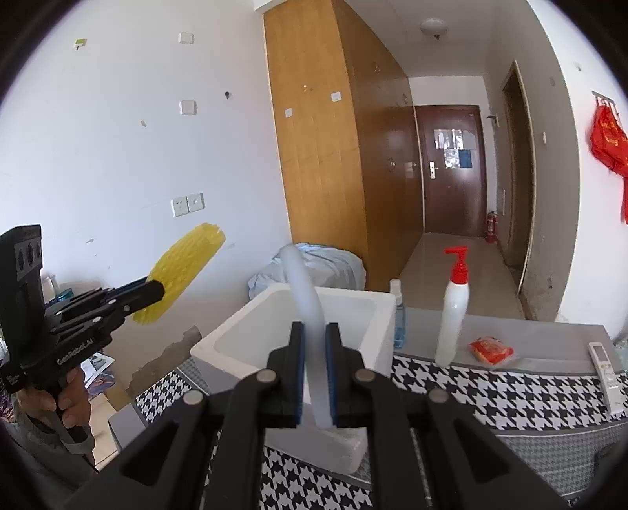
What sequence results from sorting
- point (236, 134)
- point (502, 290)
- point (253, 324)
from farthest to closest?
point (502, 290) > point (236, 134) > point (253, 324)

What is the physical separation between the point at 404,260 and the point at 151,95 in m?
2.562

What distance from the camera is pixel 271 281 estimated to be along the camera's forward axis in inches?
52.19

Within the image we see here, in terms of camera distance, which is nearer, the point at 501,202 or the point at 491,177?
the point at 501,202

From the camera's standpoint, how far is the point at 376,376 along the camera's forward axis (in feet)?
0.253

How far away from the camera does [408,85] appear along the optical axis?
262.0 cm

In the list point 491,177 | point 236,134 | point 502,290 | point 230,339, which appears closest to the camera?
point 230,339

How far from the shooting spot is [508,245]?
2033 mm

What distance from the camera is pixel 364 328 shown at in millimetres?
279

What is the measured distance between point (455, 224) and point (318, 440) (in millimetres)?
3809

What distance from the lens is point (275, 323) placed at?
314 mm

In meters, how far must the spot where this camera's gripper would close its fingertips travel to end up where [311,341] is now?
0.016

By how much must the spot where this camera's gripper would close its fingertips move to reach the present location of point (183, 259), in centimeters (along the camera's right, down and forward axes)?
(-10.7, -4.3, 4.5)

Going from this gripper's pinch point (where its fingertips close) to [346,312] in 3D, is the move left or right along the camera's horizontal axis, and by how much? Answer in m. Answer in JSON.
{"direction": "right", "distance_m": 0.038}

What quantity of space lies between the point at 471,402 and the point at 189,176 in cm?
131.9

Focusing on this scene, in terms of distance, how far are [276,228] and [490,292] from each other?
190.4cm

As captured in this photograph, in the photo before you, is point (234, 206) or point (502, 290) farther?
point (502, 290)

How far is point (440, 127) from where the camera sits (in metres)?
2.745

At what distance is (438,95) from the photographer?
253.2cm

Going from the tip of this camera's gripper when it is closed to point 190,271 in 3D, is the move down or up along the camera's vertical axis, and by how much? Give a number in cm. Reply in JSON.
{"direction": "up", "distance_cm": 3.3}

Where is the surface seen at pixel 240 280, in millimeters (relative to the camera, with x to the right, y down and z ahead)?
(-440, 81, 1391)

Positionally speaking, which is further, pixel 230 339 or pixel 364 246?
pixel 364 246

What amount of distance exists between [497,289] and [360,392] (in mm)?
2342

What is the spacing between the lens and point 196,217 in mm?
1098

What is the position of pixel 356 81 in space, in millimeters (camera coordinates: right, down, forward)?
(263, -1160, 1155)

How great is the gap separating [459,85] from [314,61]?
2795 mm

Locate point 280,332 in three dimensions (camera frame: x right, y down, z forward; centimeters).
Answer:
(-4.6, 8.9, 31.8)
